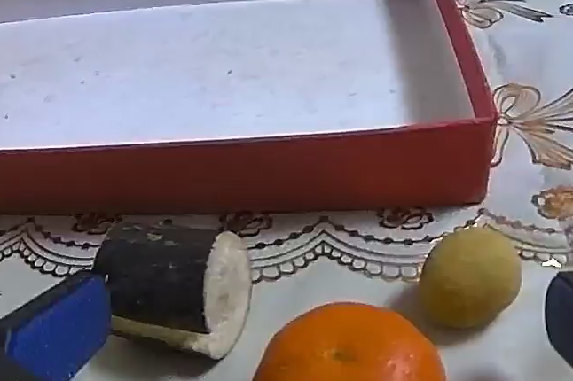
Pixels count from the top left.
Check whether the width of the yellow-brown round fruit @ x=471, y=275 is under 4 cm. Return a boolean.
true
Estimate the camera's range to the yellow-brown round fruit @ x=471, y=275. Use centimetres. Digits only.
16.7
